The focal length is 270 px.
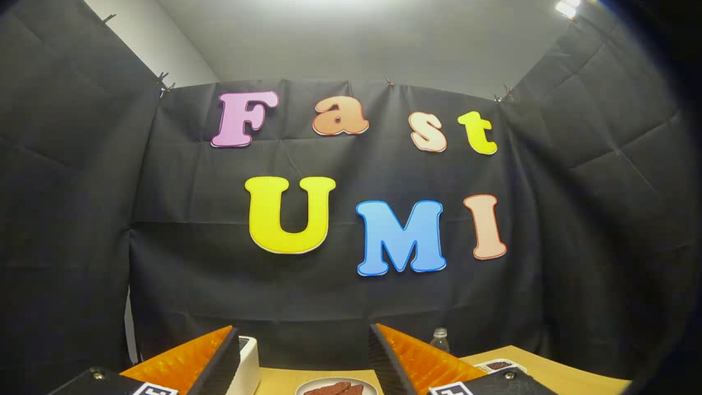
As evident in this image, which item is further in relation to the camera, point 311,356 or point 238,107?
point 238,107

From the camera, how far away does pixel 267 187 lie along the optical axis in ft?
3.038

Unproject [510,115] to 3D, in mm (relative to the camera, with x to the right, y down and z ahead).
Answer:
(955, -570, 1325)

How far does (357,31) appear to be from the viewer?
1.911 metres

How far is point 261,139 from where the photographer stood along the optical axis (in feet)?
3.337

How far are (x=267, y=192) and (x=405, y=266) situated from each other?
1.874 ft

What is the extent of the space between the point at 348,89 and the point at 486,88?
1921mm

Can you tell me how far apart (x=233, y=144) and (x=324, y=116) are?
0.410 meters

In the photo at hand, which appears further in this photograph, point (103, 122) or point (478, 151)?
point (478, 151)

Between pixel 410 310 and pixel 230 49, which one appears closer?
pixel 410 310

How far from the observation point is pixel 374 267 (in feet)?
2.959

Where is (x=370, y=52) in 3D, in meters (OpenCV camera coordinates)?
(0.229, -1.509, 2.126)

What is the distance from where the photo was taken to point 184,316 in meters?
0.685

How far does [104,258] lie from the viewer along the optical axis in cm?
57.2

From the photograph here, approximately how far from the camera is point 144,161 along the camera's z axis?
85.2cm

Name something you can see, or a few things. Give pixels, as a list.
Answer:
- small clear bottle (440, 340)
- white box (242, 370)

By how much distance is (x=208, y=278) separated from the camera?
2.499 ft

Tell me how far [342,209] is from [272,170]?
0.996ft
